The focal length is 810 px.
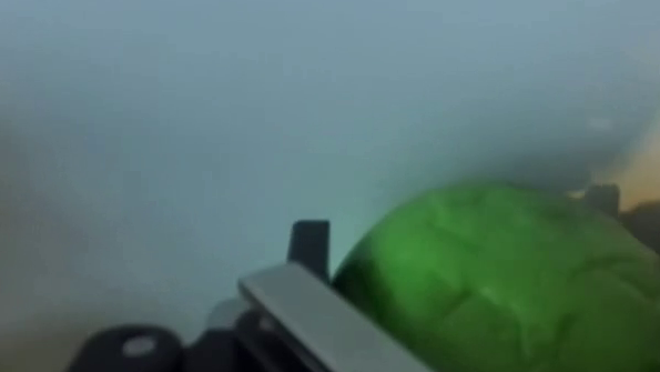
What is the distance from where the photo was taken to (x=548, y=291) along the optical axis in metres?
0.124

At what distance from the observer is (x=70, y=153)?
167mm

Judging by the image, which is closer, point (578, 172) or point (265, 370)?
point (265, 370)

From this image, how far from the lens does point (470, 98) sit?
7.15 inches

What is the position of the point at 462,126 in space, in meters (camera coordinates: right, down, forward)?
(0.030, -0.014, 0.184)

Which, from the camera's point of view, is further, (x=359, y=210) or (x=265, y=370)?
(x=359, y=210)

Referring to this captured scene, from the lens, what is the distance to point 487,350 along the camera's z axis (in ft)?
0.399

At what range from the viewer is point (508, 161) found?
0.620 ft

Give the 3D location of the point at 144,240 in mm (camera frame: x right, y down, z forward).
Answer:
(-40, 12, 177)

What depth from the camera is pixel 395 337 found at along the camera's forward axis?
5.06 inches

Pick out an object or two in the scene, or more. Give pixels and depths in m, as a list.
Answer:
- green ball [531, 310]: 0.123 m

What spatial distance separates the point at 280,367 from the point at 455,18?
0.094m

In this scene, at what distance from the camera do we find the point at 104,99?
165mm

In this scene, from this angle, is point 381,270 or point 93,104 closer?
point 381,270

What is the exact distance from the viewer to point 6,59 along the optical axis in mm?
159

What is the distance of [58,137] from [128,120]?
14mm

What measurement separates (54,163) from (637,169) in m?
0.134

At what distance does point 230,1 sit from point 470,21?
5.2 cm
